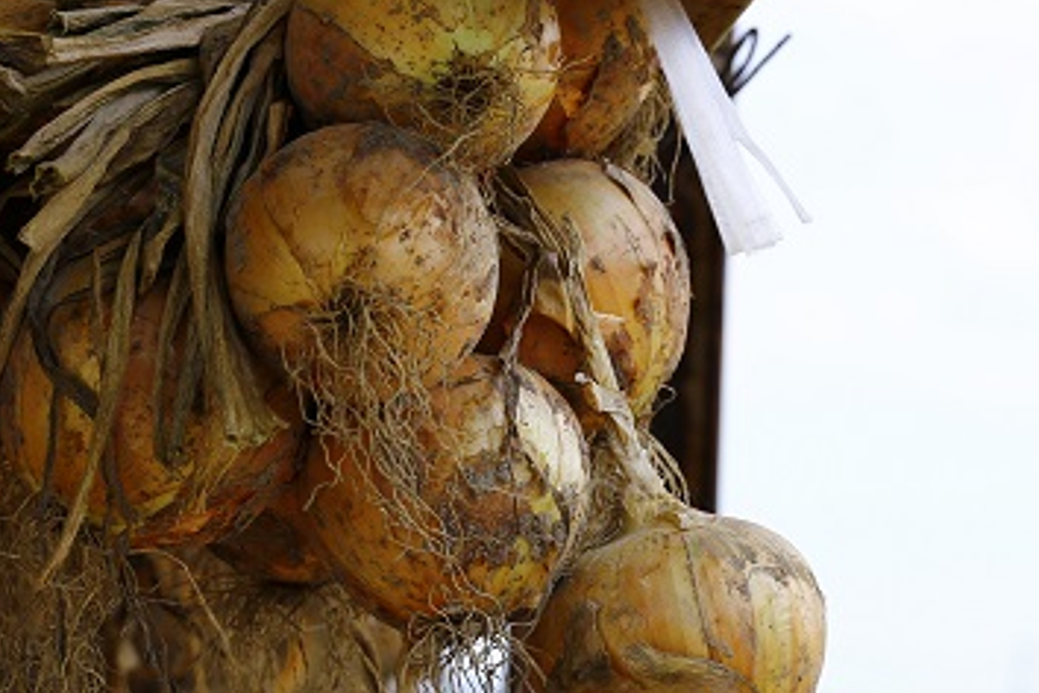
how far is it the yellow onion at (682, 647) to the onion at (139, 436)
(Unit: centimeters)
It's about 16.5cm.
What's the range from the camera to the onion at (139, 436), in centimeters?
Approximately 85.0cm.
Is distance camera to the yellow onion at (682, 647) smaller than 200cm? (yes/no)
yes
Let me know the depth of point (66, 676). (Unit: centimeters)
Depth: 93.3cm.
the depth at point (567, 609), in centimeters?
89.8cm from the camera.
